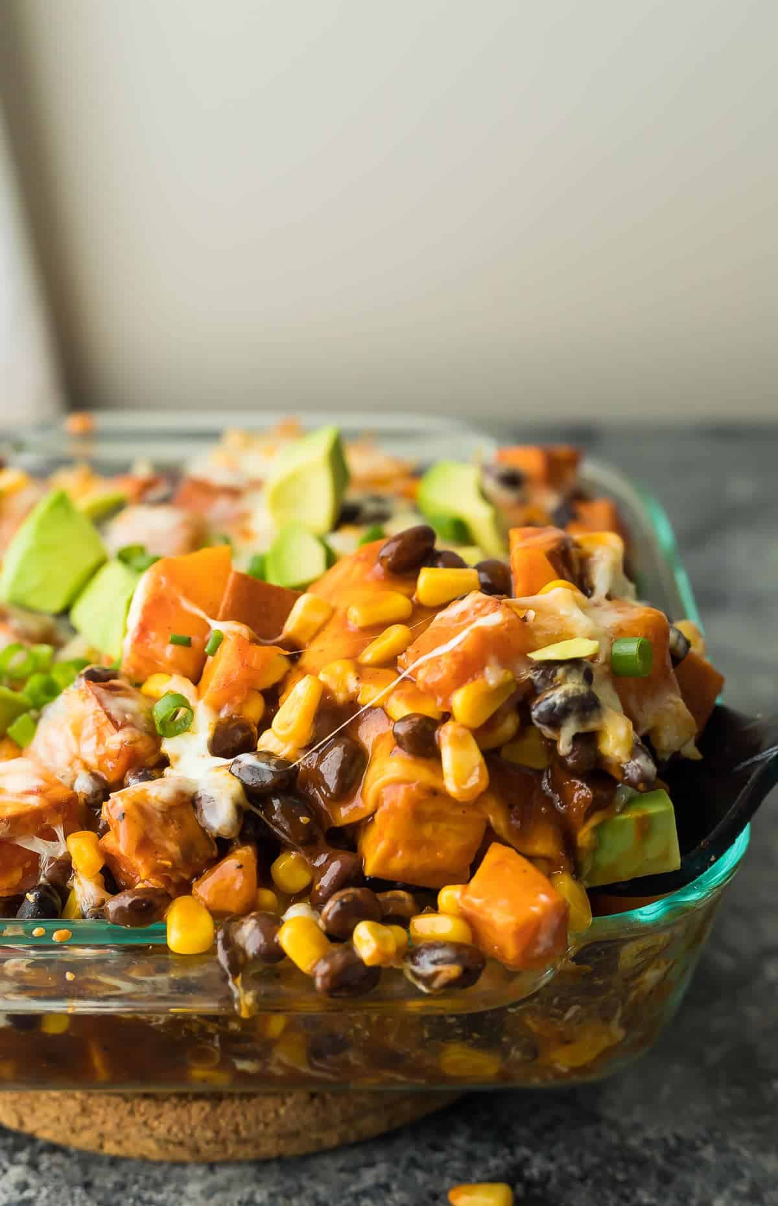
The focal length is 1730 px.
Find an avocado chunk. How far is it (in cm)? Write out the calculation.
Location: (309, 481)
Edge pixels: (294, 522), (327, 427)
Size in pixels = √((327 - 294)² + (522 - 427)²) = 101 px
Actual size ≈ 2.2 cm
Depth = focal length × actual size / size in pixels = 1730 × 2.2 / 101 = 37.7 cm
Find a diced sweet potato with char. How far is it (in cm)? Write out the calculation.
Location: (175, 613)
Edge pixels: (139, 680), (216, 545)
Size in pixels = √((216 - 139)² + (680 - 545)²) = 155 px
Actual size ≈ 2.8 cm
Depth = focal length × actual size / size in pixels = 1730 × 2.8 / 155 = 31.3 cm
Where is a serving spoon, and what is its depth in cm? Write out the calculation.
Location: (714, 795)
Edge pixels: (654, 893), (762, 718)
Size in pixels = √((762 - 654)² + (893 - 718)²) = 206 px
Actual size ≈ 3.7 cm
Depth = focal length × actual size / size in pixels = 1730 × 3.7 / 206 = 31.1 cm
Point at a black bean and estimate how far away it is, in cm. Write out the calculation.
Location: (444, 965)
Edge pixels: (406, 969), (485, 963)
Size in pixels = √((485 - 406)² + (969 - 963)²) = 79 px
Actual size ≈ 1.2 cm
Depth = focal length × actual size / size in pixels = 1730 × 1.2 / 79 = 26.3 cm
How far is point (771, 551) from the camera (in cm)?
50.3
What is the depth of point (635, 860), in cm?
28.8
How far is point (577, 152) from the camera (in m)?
0.51
